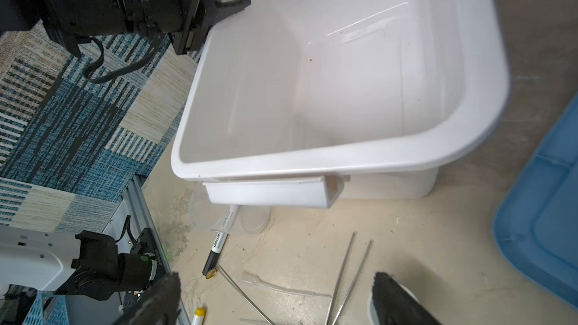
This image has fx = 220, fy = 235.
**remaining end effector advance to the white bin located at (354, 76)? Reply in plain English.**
It's 11.2 inches.

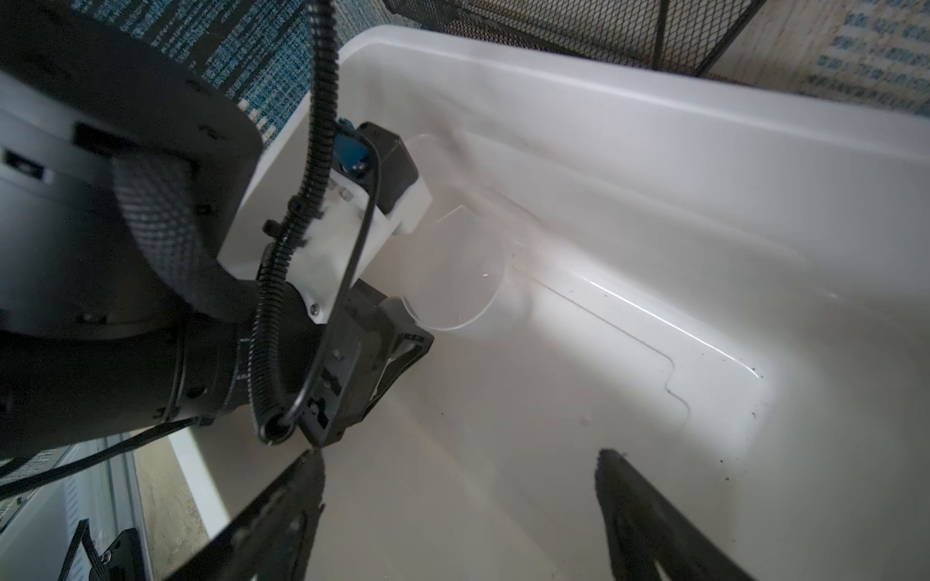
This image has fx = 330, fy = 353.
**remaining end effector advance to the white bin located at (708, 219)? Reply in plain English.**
It's 3.1 inches.

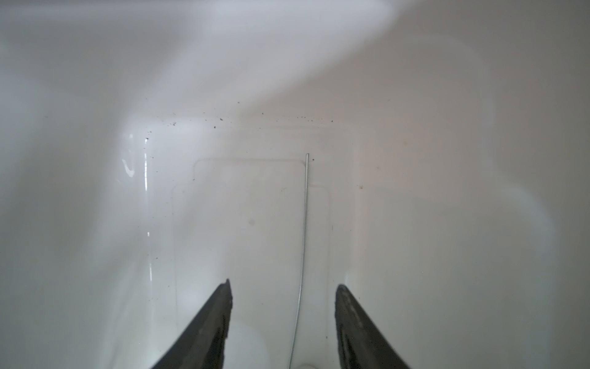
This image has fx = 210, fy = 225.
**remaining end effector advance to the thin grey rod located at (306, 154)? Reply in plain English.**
It's 4.0 inches.

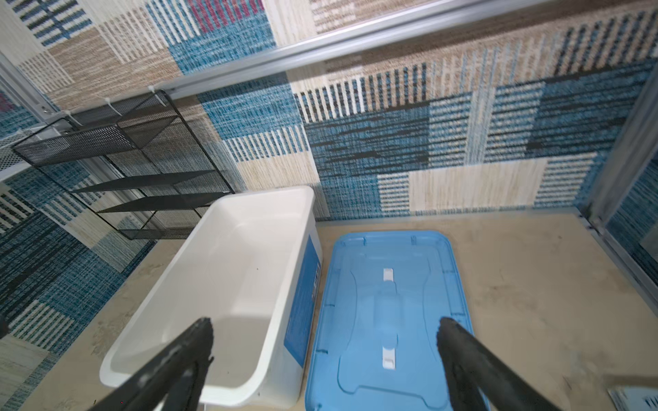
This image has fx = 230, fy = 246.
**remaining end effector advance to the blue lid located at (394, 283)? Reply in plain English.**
It's 10.6 inches.

